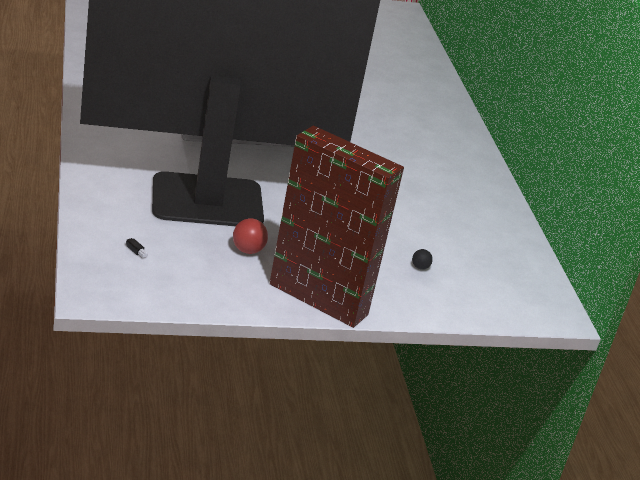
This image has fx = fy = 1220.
how far away is the box at pixel (334, 224) from the camera in this shot
I need it in centimeters. Write numbers in words. -> Two hundred eleven centimetres.
Is the monitor at pixel (224, 84) at less than 400 centimetres from the camera? -> Yes.
quick q: the spot at pixel (98, 377) farther from cam than the ball at pixel (422, 259)? -> Yes.
Depth reading at the spot at pixel (334, 352)? I need it in centimeters. Write numbers in words. -> Three hundred fifty-two centimetres.
Distance of the spot at pixel (109, 103) from the lens? I need it in centimeters. Write numbers in words. -> Two hundred thirty centimetres.
Estimate the distance from the camera to the spot at pixel (70, 156). I need it in centimeters. Write numbers in words. -> Two hundred fifty centimetres.
distance from camera to the spot at pixel (217, 154)? I need it in centimeters. Write numbers in words. -> Two hundred thirty-five centimetres.
How much distance separates the camera from the spot at pixel (161, 184)? I need it in centimeters. Write numbers in words. -> Two hundred forty-five centimetres.
